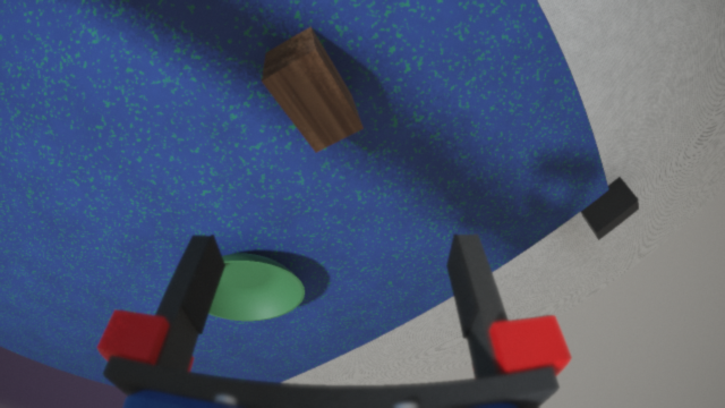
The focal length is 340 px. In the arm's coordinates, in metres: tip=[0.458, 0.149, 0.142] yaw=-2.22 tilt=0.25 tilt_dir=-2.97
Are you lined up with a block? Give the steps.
Block: pixel (310, 91)
Going straight down, the gripper lands at: (306, 81)
Error right in the picture ≈ 0.002 m
Error up in the picture ≈ -0.006 m
Picture right, in the arm's axes = (cos(yaw), sin(yaw)) = (cos(-2.22), sin(-2.22)) = (-0.605, -0.797)
Picture up, in the arm's axes = (-sin(yaw), cos(yaw)) = (0.797, -0.605)
Move = error right × picture right + error up × picture up = 0.002 × (-0.605, -0.797) + (-0.006) × (0.797, -0.605) = (-0.006, 0.002) m
Goal = tip + move = (0.458, 0.149) + (-0.006, 0.002) = (0.452, 0.151) m
Length of the move = √((-0.006)² + 0.002²) = 0.006 m
Lined up (within 0.02 m)? 0.006 < 0.02, so yes
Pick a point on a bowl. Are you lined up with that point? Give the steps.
Bowl: pixel (255, 289)
Going straight down, the gripper lands at: (306, 81)
Error right in the picture ≈ -0.096 m
Error up in the picture ≈ -0.277 m
Picture right, in the arm's axes = (cos(yaw), sin(yaw)) = (cos(-2.22), sin(-2.22)) = (-0.605, -0.797)
Picture up, in the arm's axes = (-sin(yaw), cos(yaw)) = (0.797, -0.605)
Move = error right × picture right + error up × picture up = -0.096 × (-0.605, -0.797) + (-0.277) × (0.797, -0.605) = (-0.163, 0.244) m
Goal = tip + move = (0.458, 0.149) + (-0.163, 0.244) = (0.295, 0.393) m
Length of the move = √((-0.163)² + 0.244²) = 0.293 m
Lined up (within 0.02 m)? 0.293 ≥ 0.02, so no
